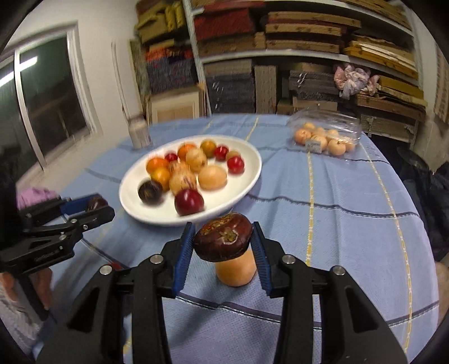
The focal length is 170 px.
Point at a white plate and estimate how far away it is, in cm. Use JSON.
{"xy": [141, 210], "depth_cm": 25.6}
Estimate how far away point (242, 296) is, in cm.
14.7
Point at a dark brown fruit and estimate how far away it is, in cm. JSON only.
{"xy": [223, 239], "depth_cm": 10.4}
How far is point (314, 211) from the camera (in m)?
0.217
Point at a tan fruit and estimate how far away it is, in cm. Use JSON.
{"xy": [236, 272], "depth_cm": 15.0}
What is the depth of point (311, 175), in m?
0.281
